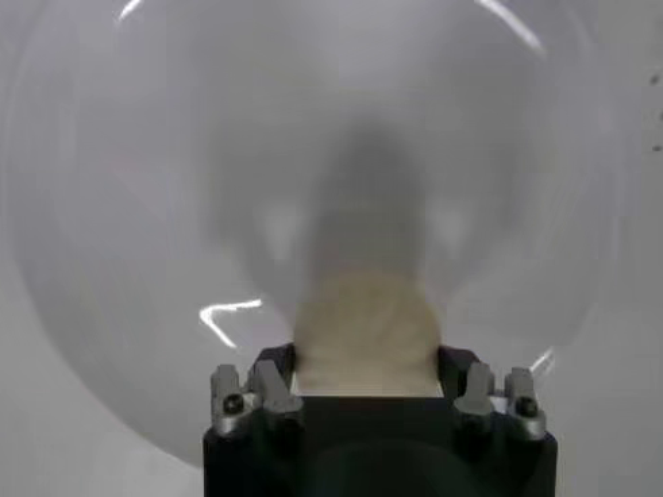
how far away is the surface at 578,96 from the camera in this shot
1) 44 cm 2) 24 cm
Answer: 2) 24 cm
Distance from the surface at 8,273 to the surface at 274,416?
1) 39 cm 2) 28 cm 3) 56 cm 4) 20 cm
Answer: 4) 20 cm
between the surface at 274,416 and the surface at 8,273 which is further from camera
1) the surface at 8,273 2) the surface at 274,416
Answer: 1) the surface at 8,273
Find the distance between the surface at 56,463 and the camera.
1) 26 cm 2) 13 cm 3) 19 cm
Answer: 1) 26 cm
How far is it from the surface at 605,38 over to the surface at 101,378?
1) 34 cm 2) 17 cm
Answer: 1) 34 cm
